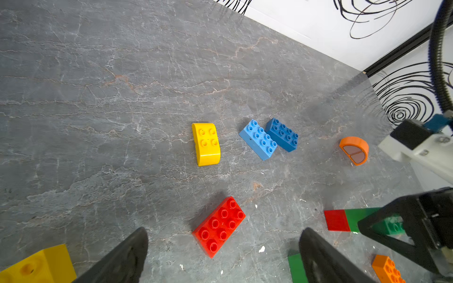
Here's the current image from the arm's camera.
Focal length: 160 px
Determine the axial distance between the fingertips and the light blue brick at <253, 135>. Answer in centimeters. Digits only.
18.3
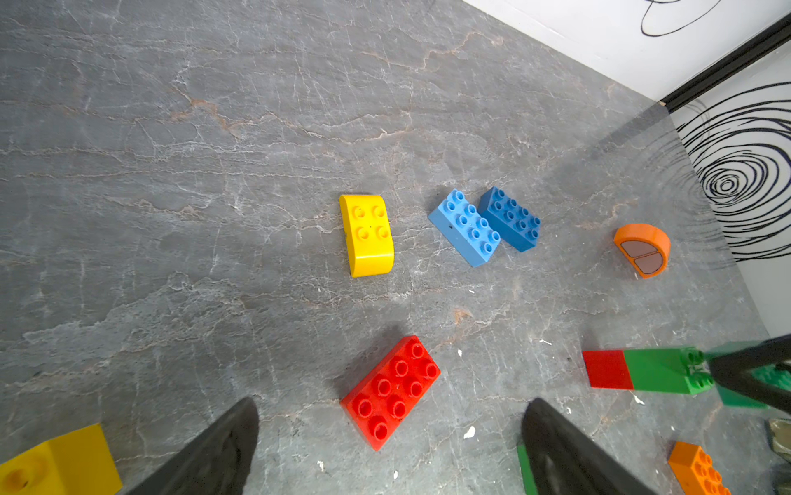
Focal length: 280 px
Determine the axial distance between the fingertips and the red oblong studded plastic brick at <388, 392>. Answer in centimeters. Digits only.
5.6
